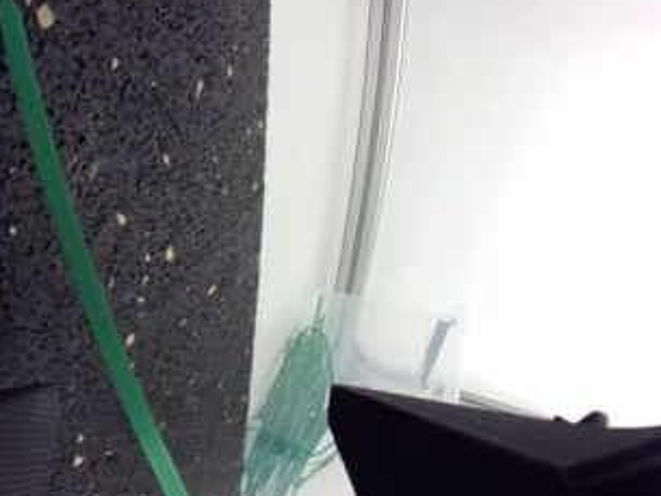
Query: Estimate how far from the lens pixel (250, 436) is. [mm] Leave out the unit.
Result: 405
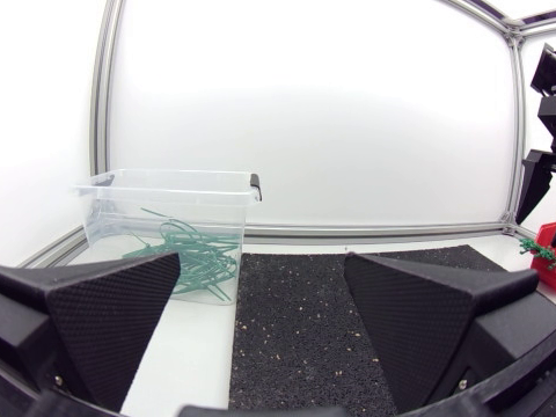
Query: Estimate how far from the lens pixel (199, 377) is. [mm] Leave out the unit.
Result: 232
